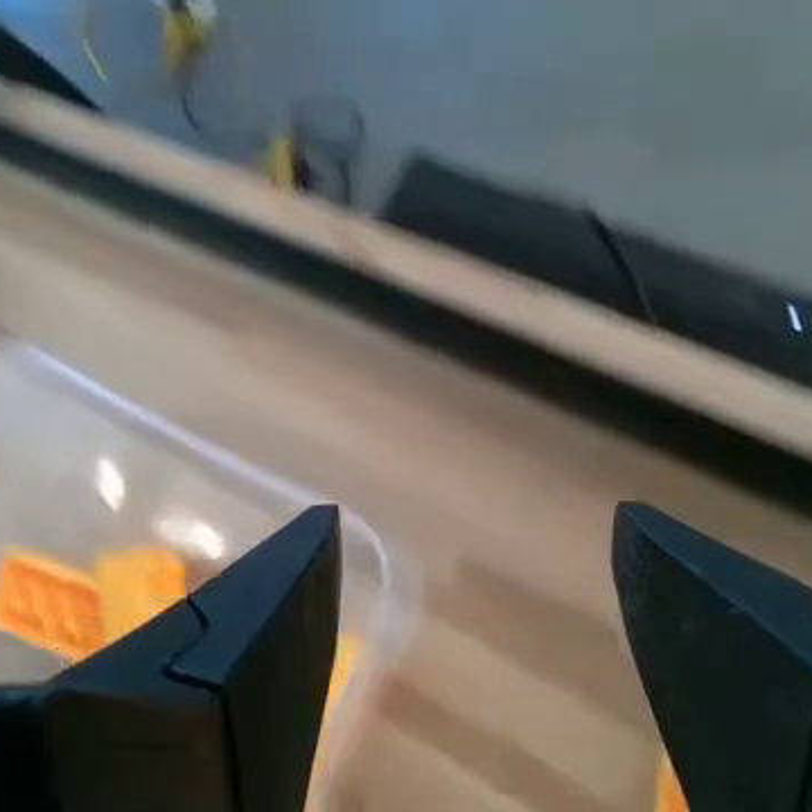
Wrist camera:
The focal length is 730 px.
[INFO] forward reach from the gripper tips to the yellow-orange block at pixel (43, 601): 17.3 centimeters
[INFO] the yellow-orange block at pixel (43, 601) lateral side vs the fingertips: Left
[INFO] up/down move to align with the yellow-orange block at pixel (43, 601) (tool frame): 13.6 centimeters down
